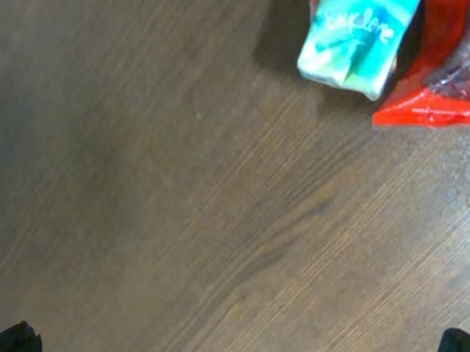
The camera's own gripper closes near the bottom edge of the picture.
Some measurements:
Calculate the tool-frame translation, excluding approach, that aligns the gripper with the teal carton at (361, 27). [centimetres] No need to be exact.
Right by 7 centimetres, then up by 6 centimetres
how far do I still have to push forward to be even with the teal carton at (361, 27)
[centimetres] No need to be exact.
Around 18 centimetres
